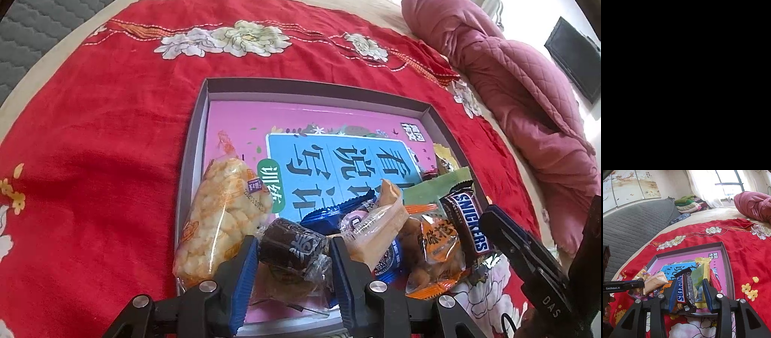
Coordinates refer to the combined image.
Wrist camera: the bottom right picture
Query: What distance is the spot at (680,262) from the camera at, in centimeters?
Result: 28.5 cm.
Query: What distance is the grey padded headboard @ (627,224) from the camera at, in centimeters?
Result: 63.8 cm.
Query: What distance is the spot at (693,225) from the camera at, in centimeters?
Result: 61.2 cm.
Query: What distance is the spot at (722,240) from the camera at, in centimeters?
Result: 30.0 cm.
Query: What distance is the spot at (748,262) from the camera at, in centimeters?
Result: 16.0 cm.
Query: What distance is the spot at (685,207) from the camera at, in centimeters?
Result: 162.8 cm.
